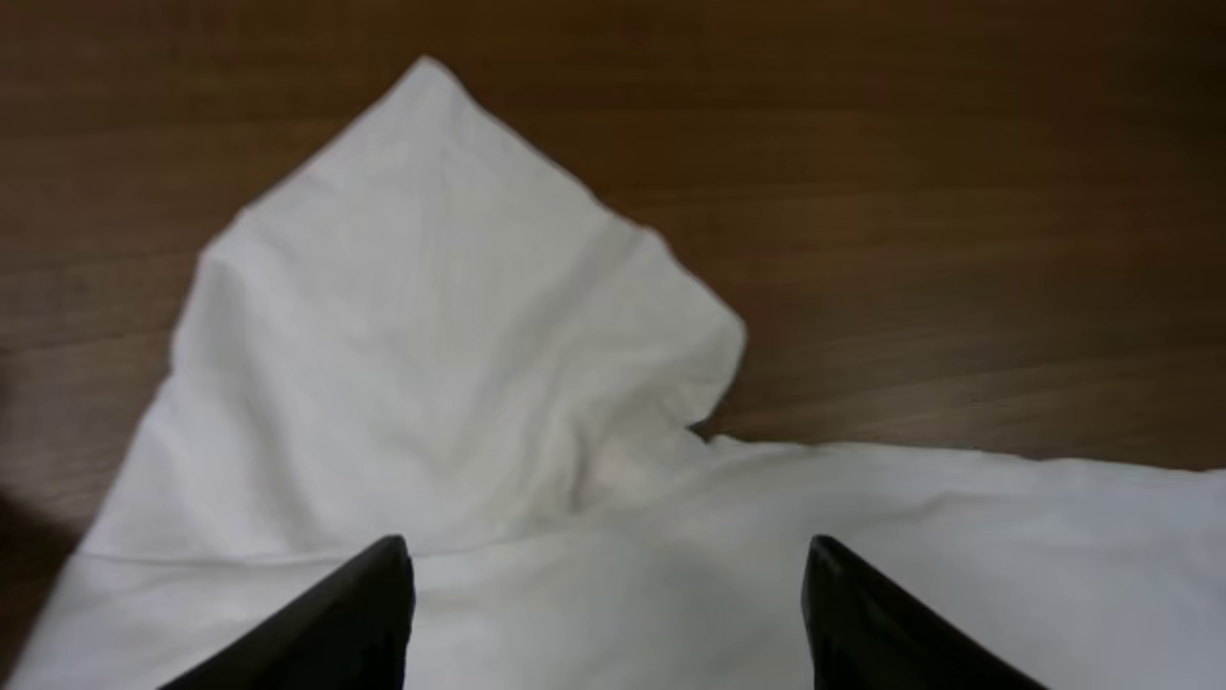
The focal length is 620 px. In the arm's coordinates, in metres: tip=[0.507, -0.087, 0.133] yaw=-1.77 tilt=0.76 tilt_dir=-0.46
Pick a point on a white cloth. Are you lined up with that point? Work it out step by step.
White cloth: pixel (456, 351)
Spot straight below the gripper: (518, 536)
Gap right in the picture ≈ -0.027 m
Gap up in the picture ≈ 0.066 m
Picture right, in the arm's axes = (cos(yaw), sin(yaw)) = (cos(-1.77), sin(-1.77)) = (-0.198, -0.980)
Picture up, in the arm's axes = (-sin(yaw), cos(yaw)) = (0.980, -0.198)
Move = gap right × picture right + gap up × picture up = -0.027 × (-0.198, -0.980) + 0.066 × (0.980, -0.198) = (0.070, 0.013) m
Goal = tip + move = (0.507, -0.087) + (0.070, 0.013) = (0.577, -0.074) m
Length of the move = √(0.070² + 0.013²) = 0.071 m
Lined up (within 0.02 m)? 0.071 ≥ 0.02, so no
